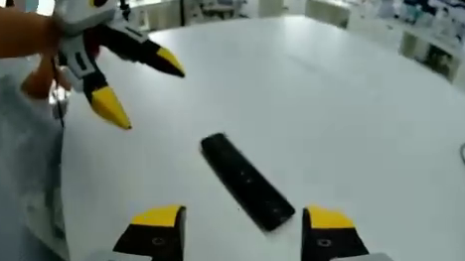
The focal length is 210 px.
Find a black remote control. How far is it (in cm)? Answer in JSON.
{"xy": [257, 197], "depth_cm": 21.7}
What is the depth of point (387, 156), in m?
0.282
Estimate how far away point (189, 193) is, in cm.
23.2
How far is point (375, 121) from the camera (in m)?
0.355
